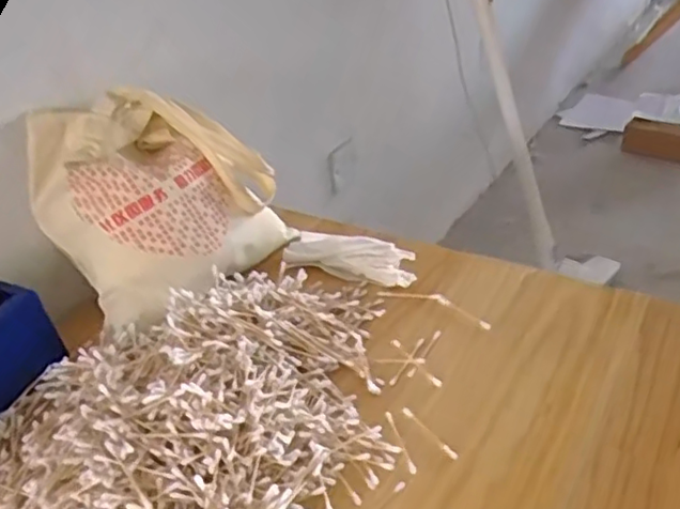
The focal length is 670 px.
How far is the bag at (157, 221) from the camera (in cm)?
80.8
